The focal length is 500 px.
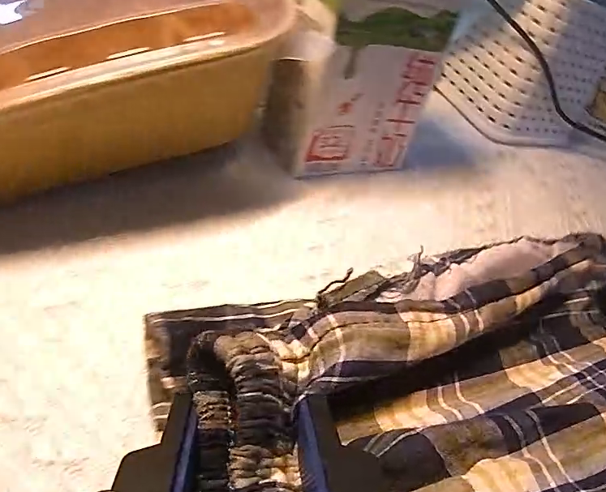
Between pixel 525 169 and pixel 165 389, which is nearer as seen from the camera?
pixel 165 389

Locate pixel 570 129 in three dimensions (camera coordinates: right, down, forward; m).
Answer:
(0.203, -0.090, 0.331)

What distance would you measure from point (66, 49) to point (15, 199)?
64mm

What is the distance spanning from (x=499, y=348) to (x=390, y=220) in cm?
8.3

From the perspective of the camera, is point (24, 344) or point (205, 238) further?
point (205, 238)

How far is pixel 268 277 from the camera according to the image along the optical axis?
18.2 centimetres

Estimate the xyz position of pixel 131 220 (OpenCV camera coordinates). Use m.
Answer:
(-0.065, -0.010, 0.183)

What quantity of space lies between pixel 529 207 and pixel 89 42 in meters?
0.24

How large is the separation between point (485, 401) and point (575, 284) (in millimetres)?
78

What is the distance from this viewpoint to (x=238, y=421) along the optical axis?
0.12 meters

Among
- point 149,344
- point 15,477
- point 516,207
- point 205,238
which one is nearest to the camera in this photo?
point 15,477

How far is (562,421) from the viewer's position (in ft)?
0.48

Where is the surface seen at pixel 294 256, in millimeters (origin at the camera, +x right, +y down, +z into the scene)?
(-3, 4, 193)

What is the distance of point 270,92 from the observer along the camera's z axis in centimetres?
22.8

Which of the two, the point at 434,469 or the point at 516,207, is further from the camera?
the point at 516,207

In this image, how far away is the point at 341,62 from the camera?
0.19m

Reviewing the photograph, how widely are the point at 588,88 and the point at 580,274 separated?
7.53 inches

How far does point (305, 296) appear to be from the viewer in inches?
7.09

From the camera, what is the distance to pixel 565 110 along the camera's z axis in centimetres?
31.1

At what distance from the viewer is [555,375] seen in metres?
0.16

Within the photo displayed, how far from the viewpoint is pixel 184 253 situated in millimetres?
179

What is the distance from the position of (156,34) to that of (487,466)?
17.7 cm

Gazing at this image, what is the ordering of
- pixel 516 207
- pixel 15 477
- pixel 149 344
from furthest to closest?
1. pixel 516 207
2. pixel 149 344
3. pixel 15 477
